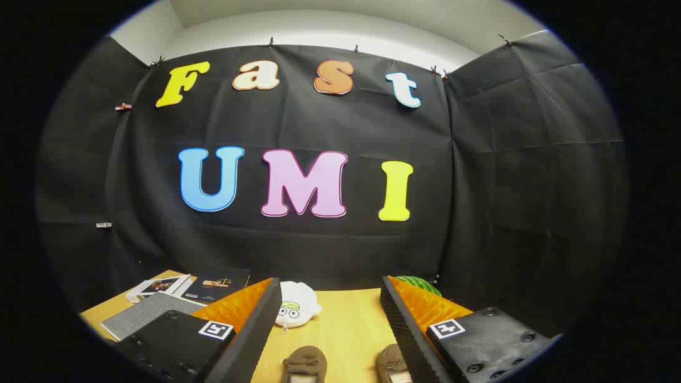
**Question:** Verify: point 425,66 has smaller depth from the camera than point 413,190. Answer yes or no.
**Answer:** No

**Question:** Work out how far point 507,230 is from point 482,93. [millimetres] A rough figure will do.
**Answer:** Around 893 millimetres

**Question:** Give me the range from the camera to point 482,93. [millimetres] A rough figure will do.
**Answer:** Around 873 millimetres

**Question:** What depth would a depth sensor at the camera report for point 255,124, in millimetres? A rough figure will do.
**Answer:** Around 811 millimetres

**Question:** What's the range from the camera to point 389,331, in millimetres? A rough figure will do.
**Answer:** Around 432 millimetres

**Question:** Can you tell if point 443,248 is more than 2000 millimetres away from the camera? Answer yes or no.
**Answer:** No

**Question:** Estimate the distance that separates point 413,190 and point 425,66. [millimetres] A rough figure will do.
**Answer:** Around 1122 millimetres

